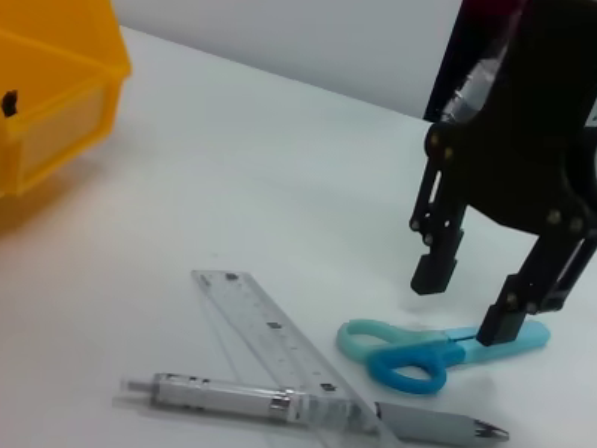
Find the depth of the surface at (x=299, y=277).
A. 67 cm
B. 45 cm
B.
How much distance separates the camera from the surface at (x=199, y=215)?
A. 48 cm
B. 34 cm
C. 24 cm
A.
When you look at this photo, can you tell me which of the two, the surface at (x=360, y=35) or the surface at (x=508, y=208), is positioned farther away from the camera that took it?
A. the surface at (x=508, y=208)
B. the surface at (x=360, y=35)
B.
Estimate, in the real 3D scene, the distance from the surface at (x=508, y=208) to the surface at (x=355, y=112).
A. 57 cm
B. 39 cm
B.
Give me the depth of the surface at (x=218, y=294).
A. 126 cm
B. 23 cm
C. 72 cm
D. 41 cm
D.
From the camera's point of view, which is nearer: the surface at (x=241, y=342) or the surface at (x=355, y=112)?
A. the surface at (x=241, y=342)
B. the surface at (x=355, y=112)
A.
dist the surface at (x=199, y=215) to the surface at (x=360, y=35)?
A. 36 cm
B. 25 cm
A.
